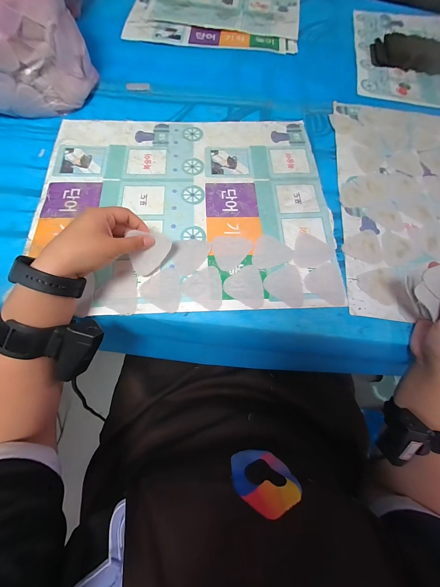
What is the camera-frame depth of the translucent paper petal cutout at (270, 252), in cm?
34.5
